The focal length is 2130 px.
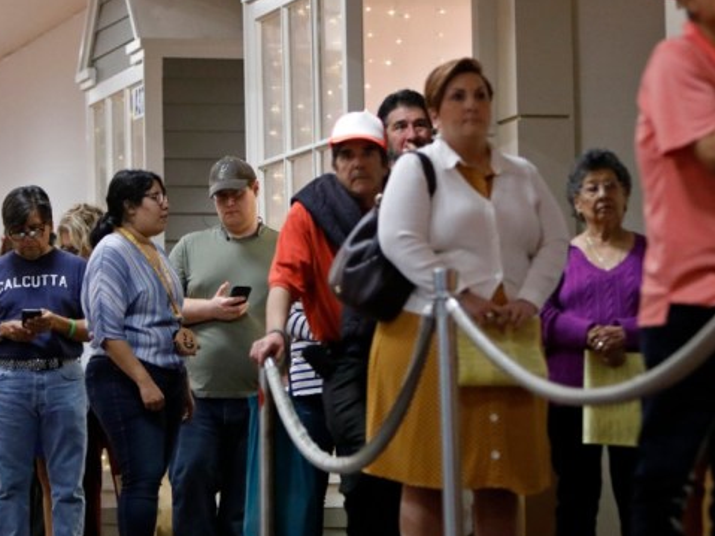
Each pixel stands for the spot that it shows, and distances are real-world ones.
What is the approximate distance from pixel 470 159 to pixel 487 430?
0.73m

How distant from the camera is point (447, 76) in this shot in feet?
18.6

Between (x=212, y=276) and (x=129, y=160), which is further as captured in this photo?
(x=129, y=160)

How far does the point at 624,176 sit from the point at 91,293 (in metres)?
1.96

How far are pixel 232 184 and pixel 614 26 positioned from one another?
1.93m

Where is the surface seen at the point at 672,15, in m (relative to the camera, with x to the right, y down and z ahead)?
(1.07, -0.86, 7.32)

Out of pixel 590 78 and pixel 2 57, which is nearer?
pixel 590 78

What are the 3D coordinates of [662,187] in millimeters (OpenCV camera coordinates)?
(652, -172, 4599)

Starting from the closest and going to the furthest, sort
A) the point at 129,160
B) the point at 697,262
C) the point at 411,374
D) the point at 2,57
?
1. the point at 697,262
2. the point at 411,374
3. the point at 129,160
4. the point at 2,57

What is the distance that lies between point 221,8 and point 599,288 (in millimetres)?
6687

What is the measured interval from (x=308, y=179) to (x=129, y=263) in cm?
259

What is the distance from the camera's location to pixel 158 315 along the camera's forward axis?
7601 mm

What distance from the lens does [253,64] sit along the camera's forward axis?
10791 mm

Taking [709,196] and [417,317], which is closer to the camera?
[709,196]

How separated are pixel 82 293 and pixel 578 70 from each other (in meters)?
2.41

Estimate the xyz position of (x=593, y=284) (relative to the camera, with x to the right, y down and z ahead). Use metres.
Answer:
(0.74, 0.05, 6.76)

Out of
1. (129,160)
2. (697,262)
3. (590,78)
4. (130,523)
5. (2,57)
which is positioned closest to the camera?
(697,262)

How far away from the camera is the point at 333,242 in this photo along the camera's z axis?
6.78 m

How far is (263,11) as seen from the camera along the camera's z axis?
418 inches

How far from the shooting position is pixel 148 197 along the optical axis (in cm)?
775

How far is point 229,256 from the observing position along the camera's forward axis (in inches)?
324

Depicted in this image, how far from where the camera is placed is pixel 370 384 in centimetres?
583

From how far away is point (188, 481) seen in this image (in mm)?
7998
